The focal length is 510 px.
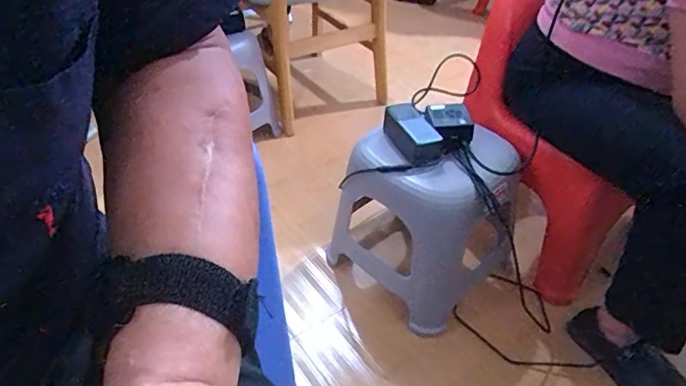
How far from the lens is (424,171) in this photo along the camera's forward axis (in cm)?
91.9

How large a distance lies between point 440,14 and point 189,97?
2.58 m

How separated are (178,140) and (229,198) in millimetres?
39

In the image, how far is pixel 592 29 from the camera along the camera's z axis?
0.87 m

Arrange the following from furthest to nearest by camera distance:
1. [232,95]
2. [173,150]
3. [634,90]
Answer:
[634,90] > [232,95] > [173,150]

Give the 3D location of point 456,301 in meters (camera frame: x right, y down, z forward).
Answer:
(0.246, 0.235, 1.105)

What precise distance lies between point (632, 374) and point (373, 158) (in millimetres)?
608

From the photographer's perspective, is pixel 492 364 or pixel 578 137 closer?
pixel 492 364

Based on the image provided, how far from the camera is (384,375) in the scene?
0.92m

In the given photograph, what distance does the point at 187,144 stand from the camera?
246mm

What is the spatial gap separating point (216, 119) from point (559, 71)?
33.97 inches

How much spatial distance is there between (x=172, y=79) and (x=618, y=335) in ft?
3.19

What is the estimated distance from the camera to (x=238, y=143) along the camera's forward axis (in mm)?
269

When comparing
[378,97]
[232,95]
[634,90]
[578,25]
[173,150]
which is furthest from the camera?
[378,97]

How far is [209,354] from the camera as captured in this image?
193 mm

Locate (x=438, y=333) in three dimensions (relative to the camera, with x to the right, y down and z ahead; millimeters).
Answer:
(180, 265, 962)

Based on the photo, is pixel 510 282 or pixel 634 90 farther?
pixel 510 282

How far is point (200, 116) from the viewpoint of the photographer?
0.26 meters

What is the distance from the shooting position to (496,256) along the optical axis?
3.646ft

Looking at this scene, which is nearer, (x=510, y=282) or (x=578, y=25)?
(x=578, y=25)

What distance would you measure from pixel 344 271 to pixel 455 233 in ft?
1.08

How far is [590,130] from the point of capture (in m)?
1.04

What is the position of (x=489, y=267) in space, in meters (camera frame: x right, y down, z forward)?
(0.323, 0.166, 1.134)
